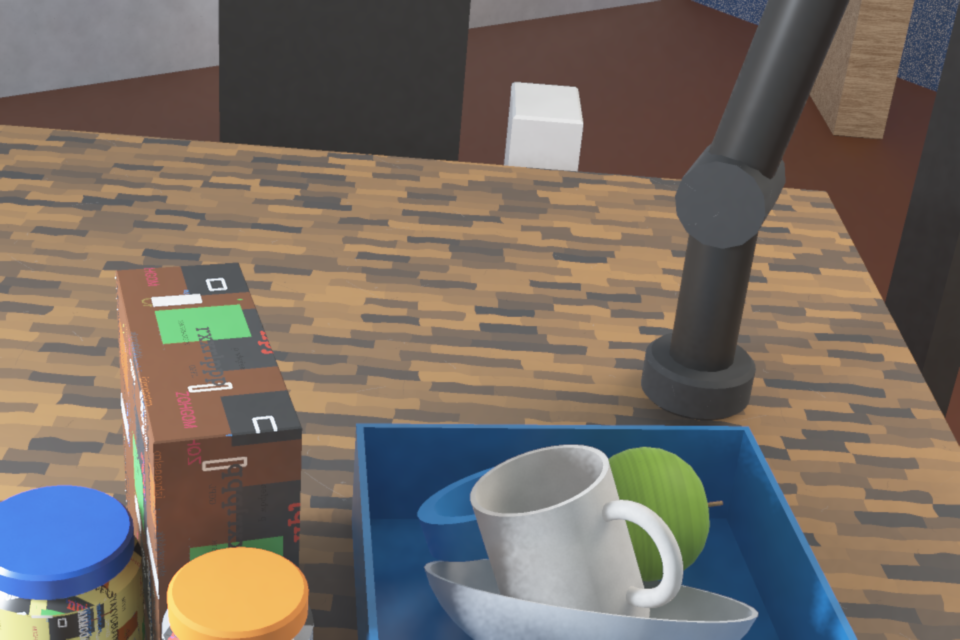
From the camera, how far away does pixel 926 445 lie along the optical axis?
3.512 ft

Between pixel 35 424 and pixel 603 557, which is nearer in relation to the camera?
pixel 603 557

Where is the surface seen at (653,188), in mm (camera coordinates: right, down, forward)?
(183, -139, 1478)

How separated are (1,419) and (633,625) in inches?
20.58

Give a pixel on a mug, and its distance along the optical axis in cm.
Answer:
[569,534], 72.0 cm

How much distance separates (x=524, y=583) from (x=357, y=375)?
1.278ft

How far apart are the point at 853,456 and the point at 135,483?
549 millimetres

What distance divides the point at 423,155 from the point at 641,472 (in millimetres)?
1937

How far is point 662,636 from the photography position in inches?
27.61

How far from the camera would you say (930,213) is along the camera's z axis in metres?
1.940

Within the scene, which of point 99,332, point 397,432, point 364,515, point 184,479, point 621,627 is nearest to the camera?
point 184,479

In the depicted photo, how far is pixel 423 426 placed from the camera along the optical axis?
2.948 feet

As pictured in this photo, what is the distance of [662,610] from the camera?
847mm

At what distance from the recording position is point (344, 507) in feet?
3.087

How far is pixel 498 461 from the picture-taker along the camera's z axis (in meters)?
0.917

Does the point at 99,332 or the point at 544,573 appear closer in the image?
the point at 544,573

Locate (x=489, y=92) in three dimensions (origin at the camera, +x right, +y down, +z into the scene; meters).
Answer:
(0.026, -0.630, 3.881)

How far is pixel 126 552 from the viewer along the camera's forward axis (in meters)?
0.690
